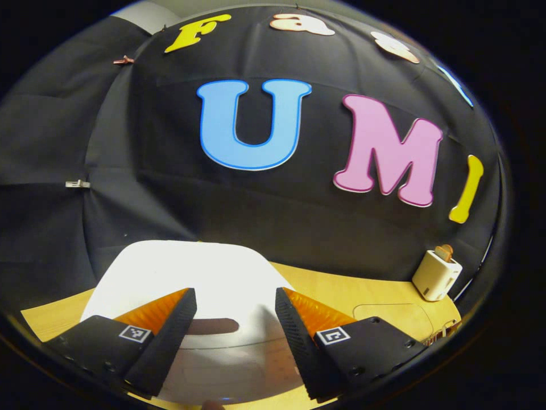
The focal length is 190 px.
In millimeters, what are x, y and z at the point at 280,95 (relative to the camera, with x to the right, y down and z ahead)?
(34, -315, 390)

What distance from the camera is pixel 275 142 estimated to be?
1.424 ft

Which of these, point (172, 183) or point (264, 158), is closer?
point (264, 158)

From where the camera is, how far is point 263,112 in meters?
0.41

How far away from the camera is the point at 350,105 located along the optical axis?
0.37m

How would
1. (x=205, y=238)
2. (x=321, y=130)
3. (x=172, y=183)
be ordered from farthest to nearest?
(x=205, y=238)
(x=172, y=183)
(x=321, y=130)

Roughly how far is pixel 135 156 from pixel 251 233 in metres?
0.54

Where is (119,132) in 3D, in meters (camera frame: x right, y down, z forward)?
(-0.570, -0.337, 0.464)

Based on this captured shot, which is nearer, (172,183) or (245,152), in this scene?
(245,152)

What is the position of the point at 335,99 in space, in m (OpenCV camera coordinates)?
(0.174, -0.303, 0.377)

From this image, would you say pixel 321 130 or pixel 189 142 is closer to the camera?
pixel 321 130

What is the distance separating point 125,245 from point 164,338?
2.447 ft

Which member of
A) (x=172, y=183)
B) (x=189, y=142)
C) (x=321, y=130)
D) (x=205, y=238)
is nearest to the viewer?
(x=321, y=130)

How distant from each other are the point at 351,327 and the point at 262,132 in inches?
18.17

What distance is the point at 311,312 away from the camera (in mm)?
103

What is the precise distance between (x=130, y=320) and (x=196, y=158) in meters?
0.51

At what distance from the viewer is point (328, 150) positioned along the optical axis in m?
0.43

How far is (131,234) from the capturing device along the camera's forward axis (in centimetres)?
56.1

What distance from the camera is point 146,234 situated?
597 millimetres

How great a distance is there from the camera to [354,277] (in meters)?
0.58

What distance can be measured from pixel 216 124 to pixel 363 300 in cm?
72.1

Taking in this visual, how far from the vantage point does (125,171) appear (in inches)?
20.41

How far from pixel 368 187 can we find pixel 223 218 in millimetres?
446
